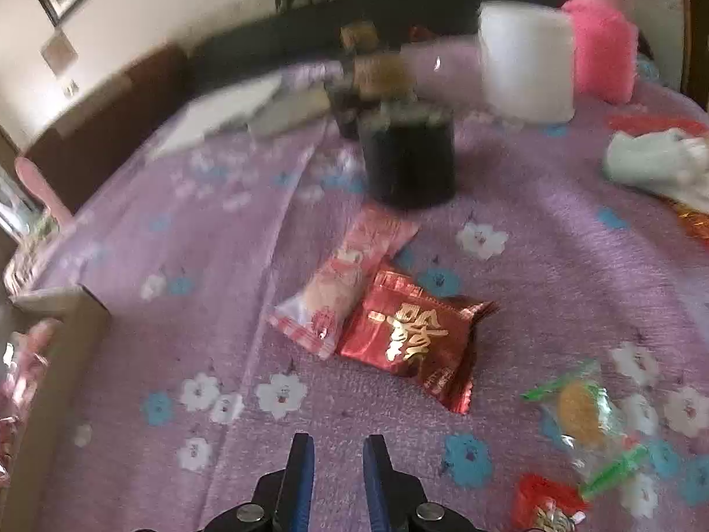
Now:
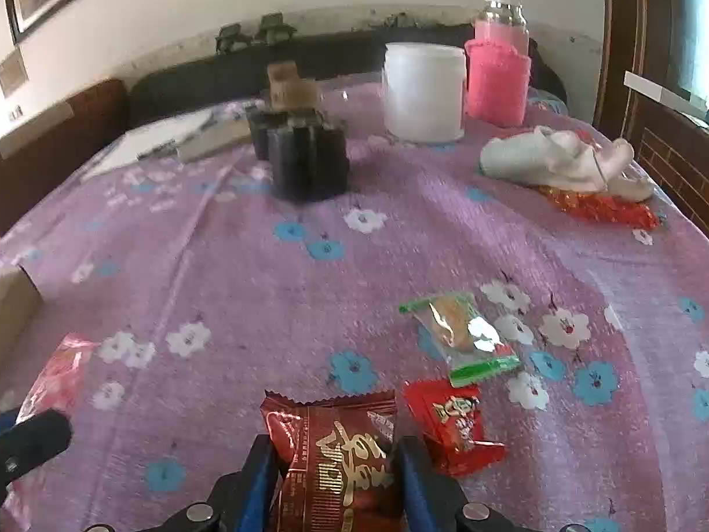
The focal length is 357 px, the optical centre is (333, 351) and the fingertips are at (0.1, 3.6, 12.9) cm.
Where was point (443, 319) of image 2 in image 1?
[573, 414]
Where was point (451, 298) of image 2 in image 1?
[583, 385]
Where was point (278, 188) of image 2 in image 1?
[374, 186]
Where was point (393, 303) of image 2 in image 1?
[517, 368]
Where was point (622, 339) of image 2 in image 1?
out of view
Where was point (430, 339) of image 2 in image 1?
[556, 430]
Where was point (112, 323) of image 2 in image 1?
[191, 361]
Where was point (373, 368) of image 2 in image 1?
[490, 457]
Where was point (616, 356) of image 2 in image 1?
out of view
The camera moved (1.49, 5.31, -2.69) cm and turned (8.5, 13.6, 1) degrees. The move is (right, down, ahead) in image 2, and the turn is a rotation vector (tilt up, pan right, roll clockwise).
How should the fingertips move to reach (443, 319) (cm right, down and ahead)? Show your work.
Same point in image 1: (573, 414)
Lens distortion: noticeable, but triangulation still works here
Corrected for the turn = (573, 414) rotated by (-8.5, -13.6, -1) degrees = (472, 456)
Disparity in y = 456 - 319 = 137 px
Pixels from centre = 456 - 351 = 105 px
Depth = (focal length × move down - pixels from centre × move ahead) / disparity = (357 × 5.31 - 105 × (-2.69)) / 137 = (1895.67 - (-282.45)) / 137 = 2178.12 / 137 = 15.9 cm
Right of the camera ≈ 5.1 cm
Down from the camera ≈ -1.5 cm
From the fingertips = (right, down, depth) - fingertips = (5.1, -1.5, 15.9) - (0.1, 3.6, 12.9) = (5.0, -5.1, 3.0) cm
Between the fingers? no
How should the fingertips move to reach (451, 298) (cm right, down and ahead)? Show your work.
Same point in image 1: (583, 385)
Lens distortion: noticeable, but triangulation still works here
Corrected for the turn = (583, 385) rotated by (-8.5, -13.6, -1) degrees = (478, 429)
Disparity in y = 429 - 298 = 131 px
Pixels from centre = 429 - 351 = 78 px
Depth = (focal length × move down - pixels from centre × move ahead) / disparity = (357 × 5.31 - 78 × (-2.69)) / 131 = (1895.67 - (-209.82)) / 131 = 2105.49 / 131 = 16.1 cm
Right of the camera ≈ 5.6 cm
Down from the camera ≈ -2.5 cm
From the fingertips = (right, down, depth) - fingertips = (5.6, -2.5, 16.1) - (0.1, 3.6, 12.9) = (5.5, -6.1, 3.2) cm
Between the fingers? no
